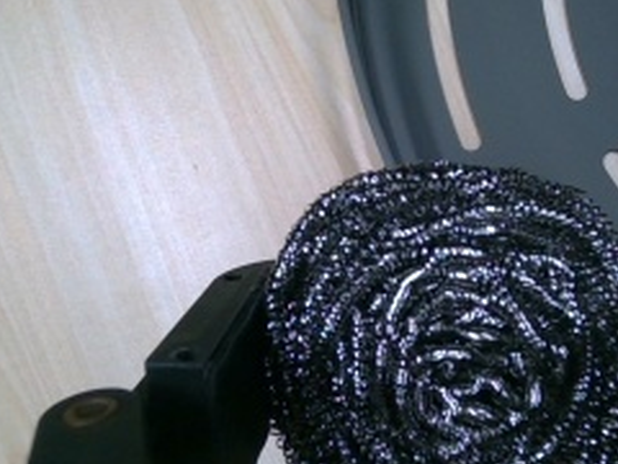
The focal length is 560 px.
distance camera to the round steel wool scrubber at <459, 362>	6.0 centimetres
distance camera to the spot at pixel <436, 127>	19.1 centimetres
distance camera to the spot at pixel <346, 225>	7.1 centimetres
